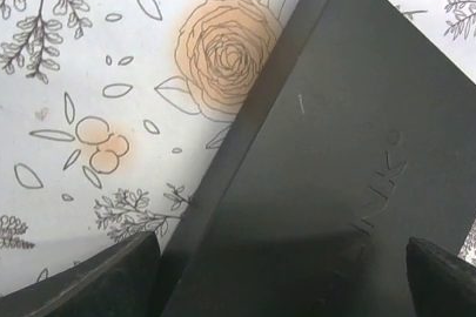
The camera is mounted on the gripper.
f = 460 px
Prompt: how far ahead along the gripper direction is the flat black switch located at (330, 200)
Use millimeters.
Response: Approx. 12 mm.

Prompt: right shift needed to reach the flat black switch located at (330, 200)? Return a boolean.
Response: true

